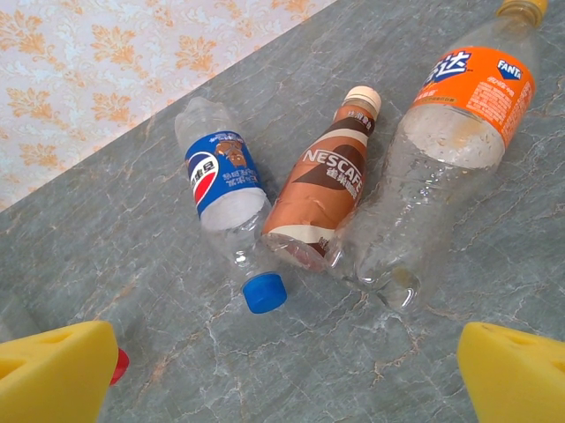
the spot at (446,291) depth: 23 cm
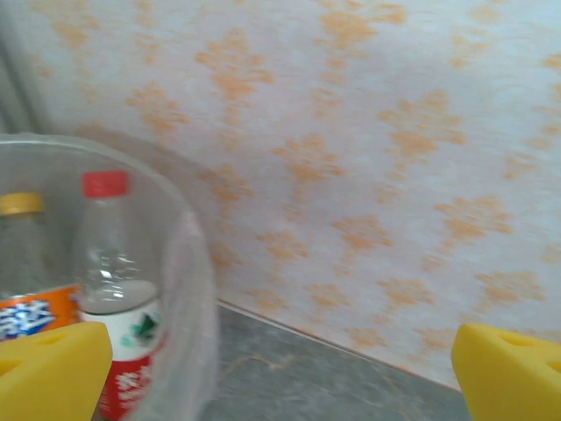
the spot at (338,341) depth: 48 cm
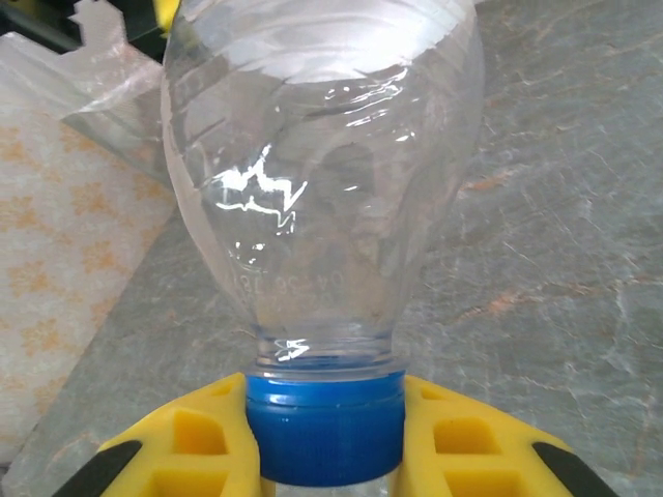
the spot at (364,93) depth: 9 cm
